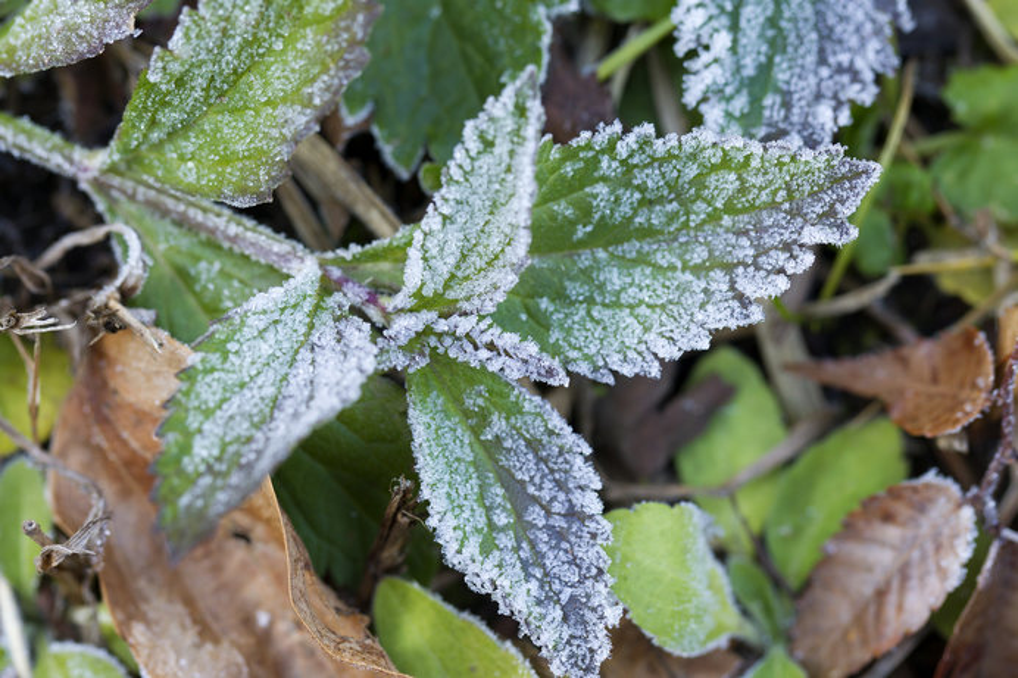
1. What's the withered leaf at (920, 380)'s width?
11 millimeters.
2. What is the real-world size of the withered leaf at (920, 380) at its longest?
23 millimeters.
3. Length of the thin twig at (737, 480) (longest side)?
28 millimeters.
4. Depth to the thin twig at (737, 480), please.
179 millimeters.
